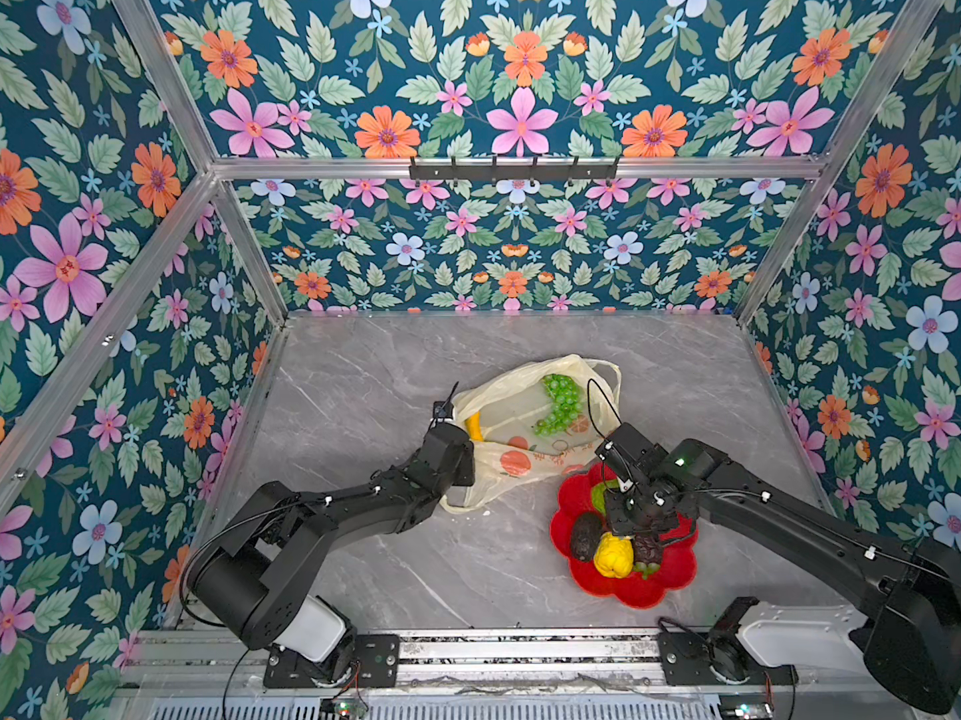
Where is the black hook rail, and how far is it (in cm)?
(492, 173), 93.7 cm
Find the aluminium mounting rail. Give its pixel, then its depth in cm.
(471, 667), 75.7 cm
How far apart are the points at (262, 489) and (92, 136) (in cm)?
60.0
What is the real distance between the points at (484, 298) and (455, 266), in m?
0.117
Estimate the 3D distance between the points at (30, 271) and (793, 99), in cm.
119.5
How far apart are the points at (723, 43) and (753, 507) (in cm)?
74.1
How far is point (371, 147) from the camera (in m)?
0.933
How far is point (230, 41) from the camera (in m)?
0.791
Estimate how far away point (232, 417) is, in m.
1.078
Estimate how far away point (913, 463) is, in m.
0.790
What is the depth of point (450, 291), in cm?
121.8
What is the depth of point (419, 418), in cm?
104.2
